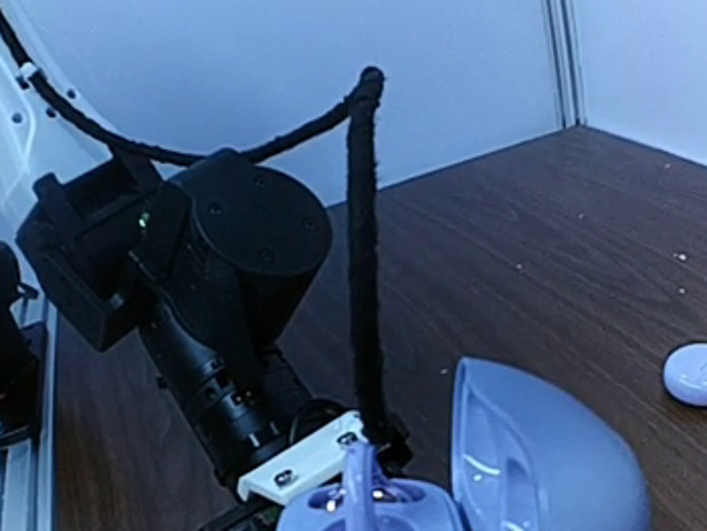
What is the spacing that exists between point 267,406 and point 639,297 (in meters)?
0.33

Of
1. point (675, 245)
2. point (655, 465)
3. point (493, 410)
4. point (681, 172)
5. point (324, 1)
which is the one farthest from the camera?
point (324, 1)

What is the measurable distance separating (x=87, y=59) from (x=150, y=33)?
0.246 ft

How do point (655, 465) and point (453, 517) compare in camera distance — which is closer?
point (453, 517)

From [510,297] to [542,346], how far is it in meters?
0.08

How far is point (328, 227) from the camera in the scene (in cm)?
27.2

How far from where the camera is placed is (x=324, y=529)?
8.9 cm

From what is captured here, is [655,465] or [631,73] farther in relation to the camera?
[631,73]

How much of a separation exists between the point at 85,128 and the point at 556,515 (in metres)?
0.31

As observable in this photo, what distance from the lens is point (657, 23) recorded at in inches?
28.05

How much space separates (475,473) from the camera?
0.287 ft

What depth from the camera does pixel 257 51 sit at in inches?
29.81

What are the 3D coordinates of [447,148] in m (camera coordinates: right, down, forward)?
(0.123, -0.154, 0.888)

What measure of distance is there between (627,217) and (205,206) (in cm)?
48.6

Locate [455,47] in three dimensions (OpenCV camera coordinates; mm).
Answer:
(130, -280, 845)

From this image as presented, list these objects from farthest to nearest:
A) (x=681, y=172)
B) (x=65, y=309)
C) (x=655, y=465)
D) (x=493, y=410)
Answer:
(x=681, y=172) > (x=655, y=465) > (x=65, y=309) > (x=493, y=410)

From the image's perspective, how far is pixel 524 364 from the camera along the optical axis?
1.499ft

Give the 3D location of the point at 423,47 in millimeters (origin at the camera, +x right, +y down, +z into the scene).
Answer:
(87, -274, 830)

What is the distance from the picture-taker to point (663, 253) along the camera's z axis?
0.55 metres

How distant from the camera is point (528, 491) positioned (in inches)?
2.85

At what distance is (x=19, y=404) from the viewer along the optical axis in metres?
0.52

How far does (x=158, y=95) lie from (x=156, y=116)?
23 millimetres

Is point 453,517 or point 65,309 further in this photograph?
point 65,309
